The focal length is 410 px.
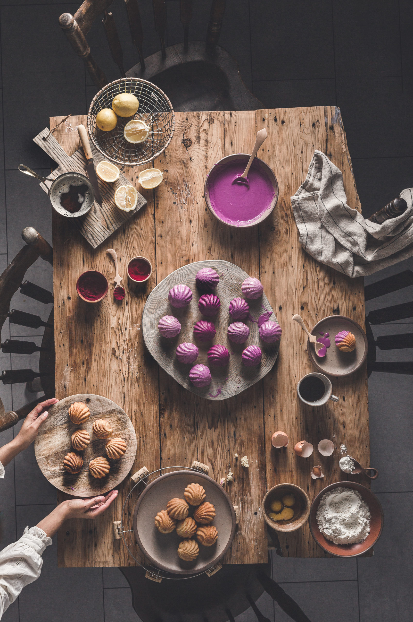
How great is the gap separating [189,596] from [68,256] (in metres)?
2.35

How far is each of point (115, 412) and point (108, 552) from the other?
0.80 metres

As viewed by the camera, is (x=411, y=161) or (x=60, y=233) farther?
(x=411, y=161)

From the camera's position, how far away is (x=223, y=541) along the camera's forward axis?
7.54 feet

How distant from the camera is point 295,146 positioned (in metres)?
2.46

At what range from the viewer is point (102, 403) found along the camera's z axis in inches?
92.7

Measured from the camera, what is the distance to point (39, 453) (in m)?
2.32

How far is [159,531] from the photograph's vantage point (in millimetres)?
2303

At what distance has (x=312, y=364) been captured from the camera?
2439 mm

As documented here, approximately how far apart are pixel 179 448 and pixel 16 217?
2297mm

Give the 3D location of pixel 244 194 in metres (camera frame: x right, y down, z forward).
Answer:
(0.23, -0.70, 2.46)

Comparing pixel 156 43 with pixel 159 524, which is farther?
pixel 156 43

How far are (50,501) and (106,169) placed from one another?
2.61m

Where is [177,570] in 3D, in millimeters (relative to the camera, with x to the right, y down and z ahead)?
(-159, 1443, 2260)

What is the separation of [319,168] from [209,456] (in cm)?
184

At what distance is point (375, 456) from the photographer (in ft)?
10.8

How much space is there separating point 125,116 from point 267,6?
1915 millimetres

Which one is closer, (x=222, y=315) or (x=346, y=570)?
(x=222, y=315)

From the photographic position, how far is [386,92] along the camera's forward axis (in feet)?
10.9

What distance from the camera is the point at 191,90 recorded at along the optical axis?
2645mm

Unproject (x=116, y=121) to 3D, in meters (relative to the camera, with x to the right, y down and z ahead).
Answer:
(-0.52, -1.10, 2.35)
